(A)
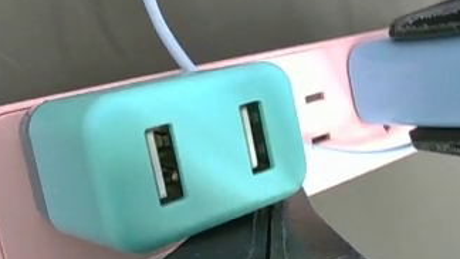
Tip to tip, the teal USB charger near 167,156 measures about five centimetres.
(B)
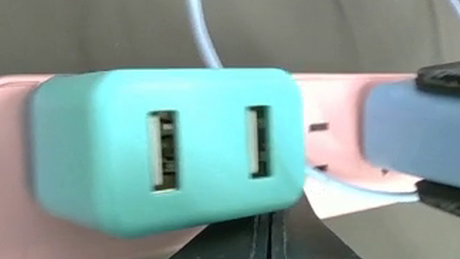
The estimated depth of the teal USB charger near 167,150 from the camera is nine centimetres.
